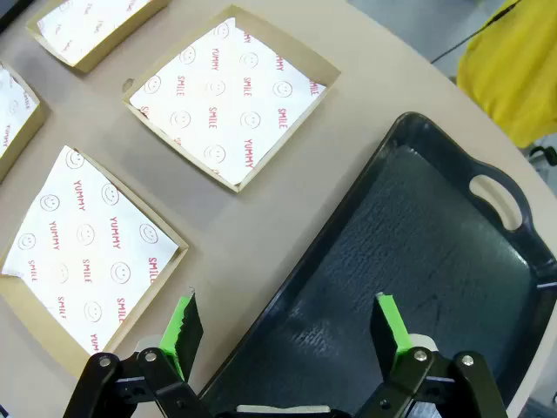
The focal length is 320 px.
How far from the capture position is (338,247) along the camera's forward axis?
253mm

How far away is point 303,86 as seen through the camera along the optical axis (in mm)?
279

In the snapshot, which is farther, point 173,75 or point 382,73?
point 382,73

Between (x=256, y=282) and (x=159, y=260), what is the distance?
0.260 ft

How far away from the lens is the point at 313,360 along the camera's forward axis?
0.235m

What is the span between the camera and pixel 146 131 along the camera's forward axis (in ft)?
0.834

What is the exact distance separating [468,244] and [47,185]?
0.381m

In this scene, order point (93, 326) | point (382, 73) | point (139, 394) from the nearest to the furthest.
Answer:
point (139, 394) < point (93, 326) < point (382, 73)

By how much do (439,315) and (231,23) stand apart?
345mm

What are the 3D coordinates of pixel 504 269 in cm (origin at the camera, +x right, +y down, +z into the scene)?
(24.1, 5.8, 27.5)

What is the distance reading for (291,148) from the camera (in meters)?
0.268

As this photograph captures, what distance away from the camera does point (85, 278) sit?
22.7 centimetres

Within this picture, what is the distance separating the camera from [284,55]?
0.280 metres

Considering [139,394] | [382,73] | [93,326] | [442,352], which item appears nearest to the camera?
[139,394]

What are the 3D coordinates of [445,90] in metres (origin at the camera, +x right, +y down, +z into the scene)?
(0.189, -0.143, 0.306)

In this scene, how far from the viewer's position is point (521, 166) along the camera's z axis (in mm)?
309

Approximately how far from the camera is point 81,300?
223 mm

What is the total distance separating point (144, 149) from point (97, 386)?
21.8cm

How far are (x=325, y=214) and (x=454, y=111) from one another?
7.85 inches

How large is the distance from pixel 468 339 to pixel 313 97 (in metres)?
0.279

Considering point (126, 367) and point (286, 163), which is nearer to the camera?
point (126, 367)

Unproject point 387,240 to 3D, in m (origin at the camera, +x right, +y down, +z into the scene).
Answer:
(0.093, 0.022, 0.260)

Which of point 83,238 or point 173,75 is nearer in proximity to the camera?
point 83,238
